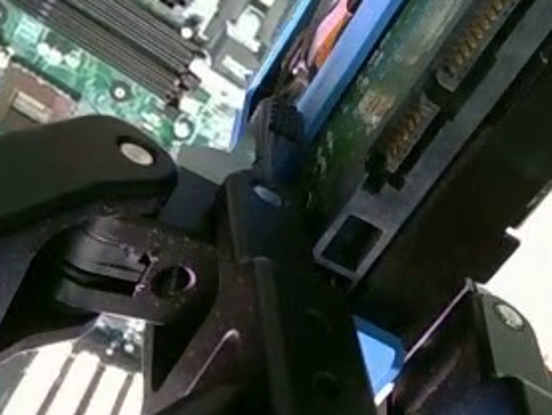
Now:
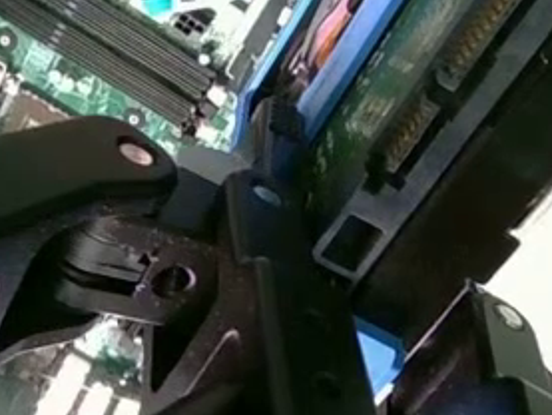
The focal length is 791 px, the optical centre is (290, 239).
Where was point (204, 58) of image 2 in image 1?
[186, 32]
